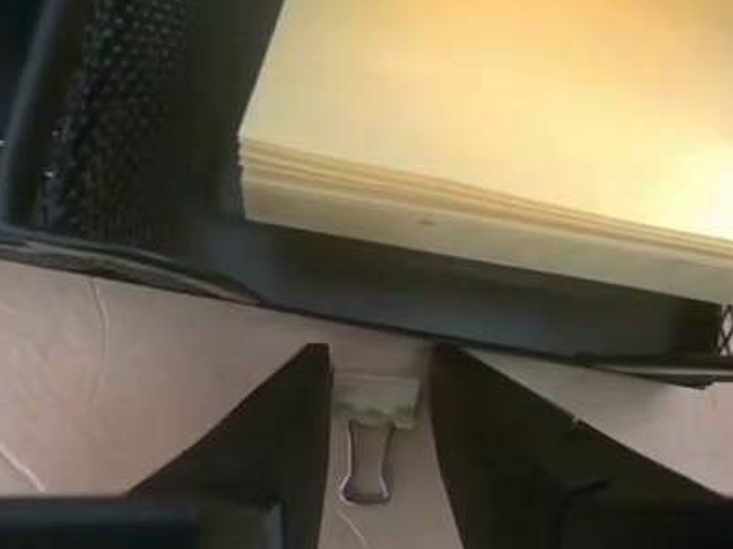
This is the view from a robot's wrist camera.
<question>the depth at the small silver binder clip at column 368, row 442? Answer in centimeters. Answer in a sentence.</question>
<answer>I'd estimate 11.0cm.</answer>
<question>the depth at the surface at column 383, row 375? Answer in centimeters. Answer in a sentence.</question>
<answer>I'd estimate 11.1cm.</answer>
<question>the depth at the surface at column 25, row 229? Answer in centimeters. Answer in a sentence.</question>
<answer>I'd estimate 6.1cm.</answer>
